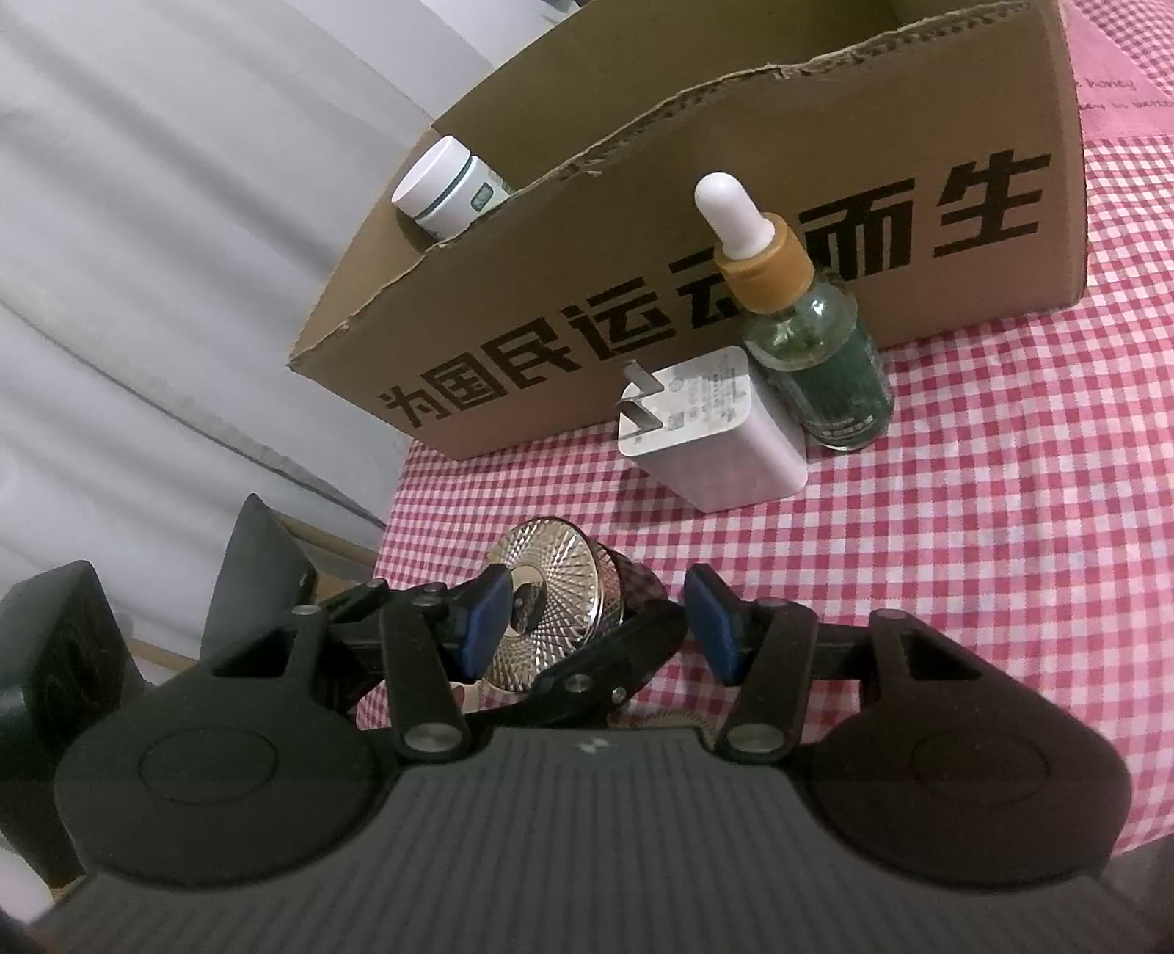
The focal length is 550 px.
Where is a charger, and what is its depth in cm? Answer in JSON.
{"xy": [706, 428], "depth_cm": 14.5}
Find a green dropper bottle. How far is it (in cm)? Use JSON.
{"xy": [805, 332], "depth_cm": 12.4}
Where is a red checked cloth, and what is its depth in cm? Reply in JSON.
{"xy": [1009, 511], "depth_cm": 12.1}
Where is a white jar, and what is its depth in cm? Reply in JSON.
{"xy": [450, 187], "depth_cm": 26.7}
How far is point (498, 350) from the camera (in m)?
0.199
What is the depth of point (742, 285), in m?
0.118
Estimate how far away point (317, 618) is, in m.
0.083
